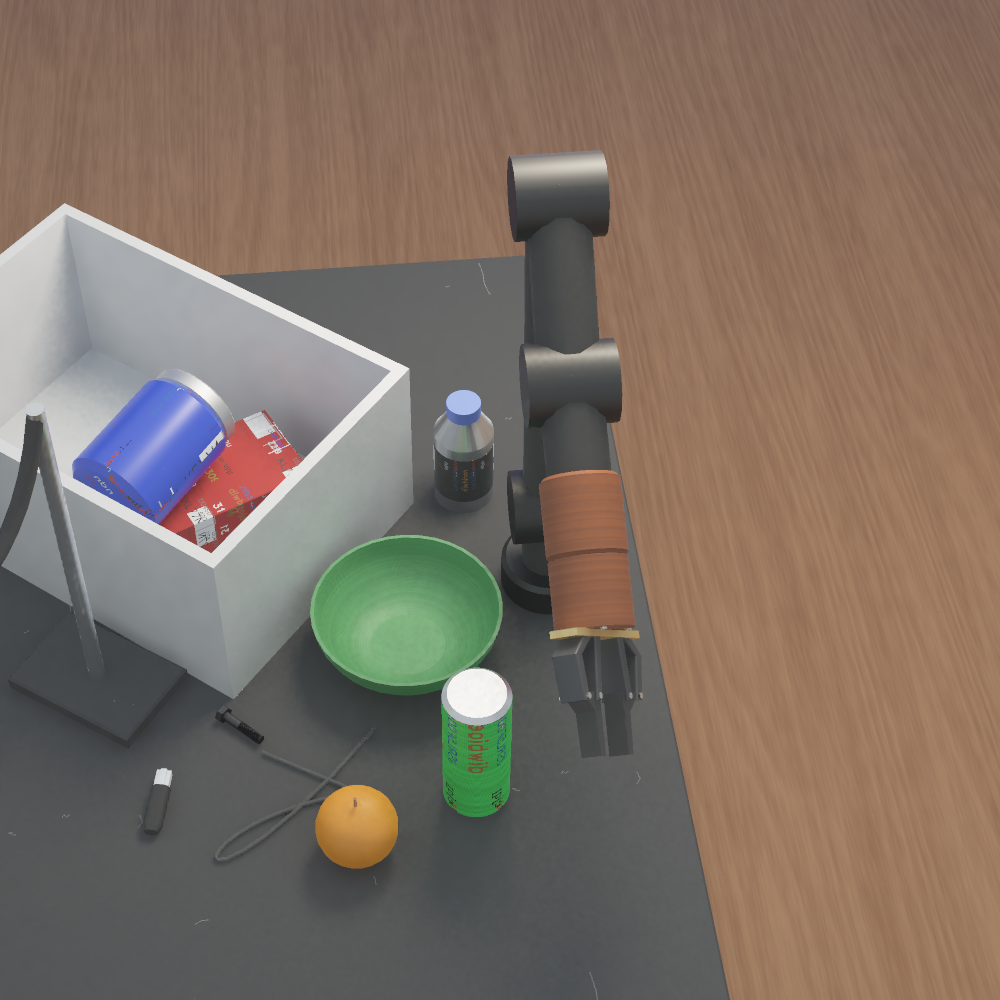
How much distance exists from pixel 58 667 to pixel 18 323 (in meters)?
0.342

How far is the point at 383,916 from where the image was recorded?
1.482 meters

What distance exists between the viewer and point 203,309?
1.730 meters

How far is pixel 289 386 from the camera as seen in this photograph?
173.1 centimetres

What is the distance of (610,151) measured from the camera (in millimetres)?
3183

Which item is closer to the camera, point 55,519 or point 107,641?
point 55,519

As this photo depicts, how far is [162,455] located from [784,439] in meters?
1.346

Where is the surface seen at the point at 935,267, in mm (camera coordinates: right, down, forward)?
(670, -358, 3006)

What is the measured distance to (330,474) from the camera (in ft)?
5.216

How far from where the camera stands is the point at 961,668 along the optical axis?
2498mm

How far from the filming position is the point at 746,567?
2.604 metres

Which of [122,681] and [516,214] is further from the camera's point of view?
[122,681]

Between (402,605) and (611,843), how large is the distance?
0.287 metres

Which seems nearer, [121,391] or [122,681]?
[122,681]

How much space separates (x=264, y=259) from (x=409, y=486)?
1.341 m

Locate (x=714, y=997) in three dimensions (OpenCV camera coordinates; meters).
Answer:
(0.158, 0.367, 1.442)

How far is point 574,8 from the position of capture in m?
3.447

